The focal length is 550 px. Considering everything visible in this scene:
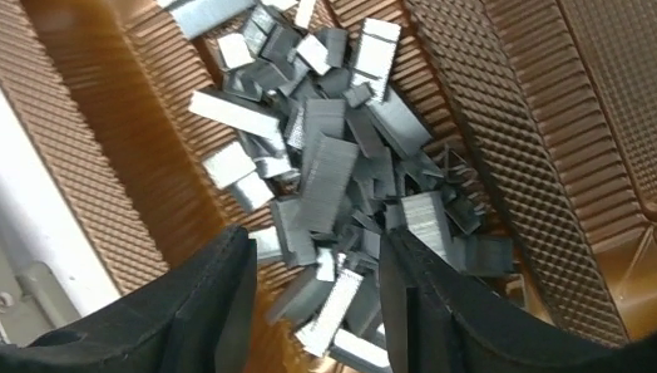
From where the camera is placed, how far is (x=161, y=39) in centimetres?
18.7

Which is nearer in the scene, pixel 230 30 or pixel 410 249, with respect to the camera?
pixel 410 249

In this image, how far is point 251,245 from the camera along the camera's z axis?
14.6cm

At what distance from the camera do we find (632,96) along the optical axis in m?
0.17

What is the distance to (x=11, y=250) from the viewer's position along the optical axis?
229 mm

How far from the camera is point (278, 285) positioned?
208 mm

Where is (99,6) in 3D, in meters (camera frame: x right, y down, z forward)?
(-0.076, -0.060, 0.179)

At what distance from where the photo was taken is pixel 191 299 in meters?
0.09

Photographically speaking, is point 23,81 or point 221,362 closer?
point 221,362

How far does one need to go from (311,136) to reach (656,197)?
115 millimetres

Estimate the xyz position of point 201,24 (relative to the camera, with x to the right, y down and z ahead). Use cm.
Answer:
(-4.3, -5.5, 18.4)

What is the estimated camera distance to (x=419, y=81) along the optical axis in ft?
0.58

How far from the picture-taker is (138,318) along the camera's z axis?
3.23 inches

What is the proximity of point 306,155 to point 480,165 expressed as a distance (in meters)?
0.06

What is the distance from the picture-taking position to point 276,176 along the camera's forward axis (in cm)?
19.6

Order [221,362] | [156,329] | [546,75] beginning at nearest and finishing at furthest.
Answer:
1. [156,329]
2. [221,362]
3. [546,75]

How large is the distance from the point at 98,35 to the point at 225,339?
0.378 ft

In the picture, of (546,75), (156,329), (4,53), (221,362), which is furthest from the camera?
(546,75)

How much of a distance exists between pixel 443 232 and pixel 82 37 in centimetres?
12.8

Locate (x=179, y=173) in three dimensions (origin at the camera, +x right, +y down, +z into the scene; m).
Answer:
(-0.051, -0.004, 0.187)

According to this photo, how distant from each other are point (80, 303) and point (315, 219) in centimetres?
12.0

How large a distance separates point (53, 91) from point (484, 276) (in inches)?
5.76
